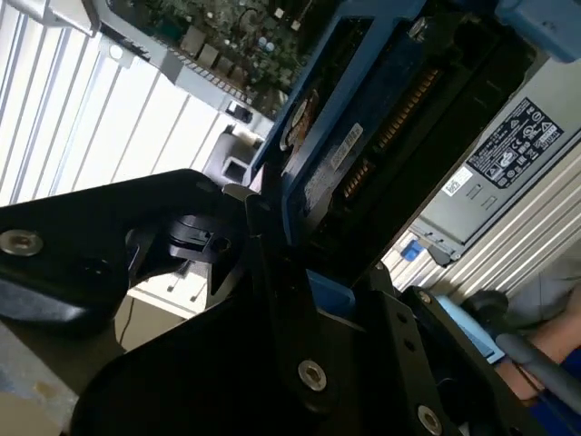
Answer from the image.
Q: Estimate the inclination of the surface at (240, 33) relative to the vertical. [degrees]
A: 84
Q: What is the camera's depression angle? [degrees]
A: 60
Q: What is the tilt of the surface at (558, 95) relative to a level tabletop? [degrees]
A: 2
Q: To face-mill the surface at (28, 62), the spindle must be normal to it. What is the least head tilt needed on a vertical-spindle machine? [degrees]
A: 0
